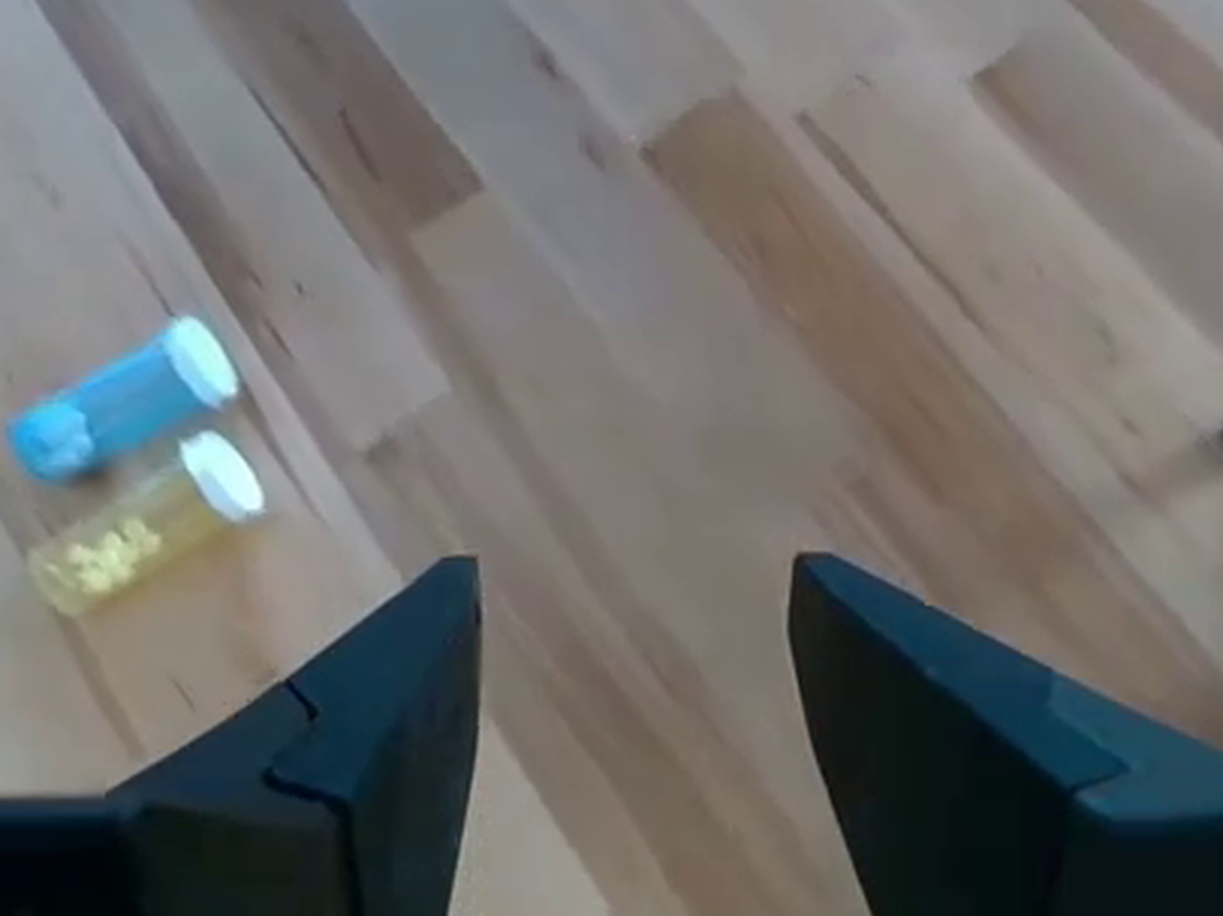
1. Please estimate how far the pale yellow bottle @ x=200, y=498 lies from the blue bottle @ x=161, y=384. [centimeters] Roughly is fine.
4 cm
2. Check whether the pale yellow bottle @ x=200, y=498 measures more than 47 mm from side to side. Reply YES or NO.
NO
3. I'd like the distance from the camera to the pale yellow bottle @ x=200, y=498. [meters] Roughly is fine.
0.29 m
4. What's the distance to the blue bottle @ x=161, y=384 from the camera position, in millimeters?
285 mm
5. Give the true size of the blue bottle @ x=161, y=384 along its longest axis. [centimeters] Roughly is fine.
7 cm
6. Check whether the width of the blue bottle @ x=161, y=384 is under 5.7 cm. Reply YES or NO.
YES
